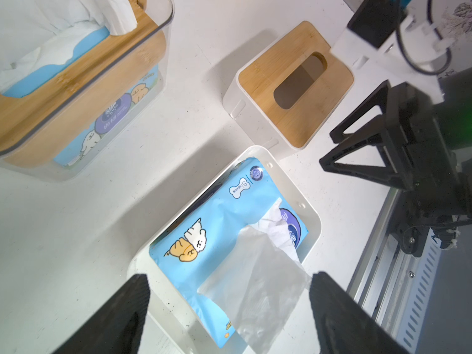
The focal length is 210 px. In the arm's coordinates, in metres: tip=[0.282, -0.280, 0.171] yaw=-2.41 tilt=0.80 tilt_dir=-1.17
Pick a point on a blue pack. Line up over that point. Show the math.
Blue pack: pixel (188, 251)
Going straight down, the gripper lands at: (196, 256)
Error right in the image ≈ -0.007 m
Error up in the image ≈ 0.003 m
Image right, in the arm's axes = (cos(yaw), sin(yaw)) = (cos(-2.41), sin(-2.41)) = (-0.744, -0.668)
Image up, in the arm's axes = (-sin(yaw), cos(yaw)) = (0.668, -0.744)
Move = error right × image right + error up × image up = -0.007 × (-0.744, -0.668) + 0.003 × (0.668, -0.744) = (0.007, 0.002) m
New position = tip + move = (0.282, -0.280) + (0.007, 0.002) = (0.289, -0.278) m
Length of the move = √(0.007² + 0.002²) = 0.007 m
Lined up before the move (within 0.02 m)? 0.007 < 0.02, so yes
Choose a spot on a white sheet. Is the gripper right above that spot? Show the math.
White sheet: pixel (1, 14)
Going straight down, the gripper lands at: (196, 256)
Error right in the image ≈ -0.149 m
Error up in the image ≈ 0.157 m
Image right, in the arm's axes = (cos(yaw), sin(yaw)) = (cos(-2.41), sin(-2.41)) = (-0.744, -0.668)
Image up, in the arm's axes = (-sin(yaw), cos(yaw)) = (0.668, -0.744)
Move = error right × image right + error up × image up = -0.149 × (-0.744, -0.668) + 0.157 × (0.668, -0.744) = (0.216, -0.017) m
New position = tip + move = (0.282, -0.280) + (0.216, -0.017) = (0.498, -0.297) m
Length of the move = √(0.216² + (-0.017)²) = 0.217 m
Lined up (within 0.02 m)? 0.217 ≥ 0.02, so no
